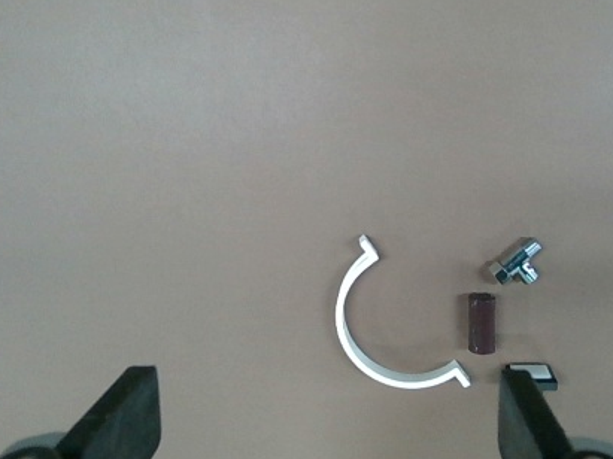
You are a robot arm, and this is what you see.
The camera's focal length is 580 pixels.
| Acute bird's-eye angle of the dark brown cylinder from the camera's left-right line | 89 deg |
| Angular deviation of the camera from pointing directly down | 13 deg |
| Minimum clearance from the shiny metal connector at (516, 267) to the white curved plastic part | 0.09 m |
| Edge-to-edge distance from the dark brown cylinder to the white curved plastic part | 0.02 m |
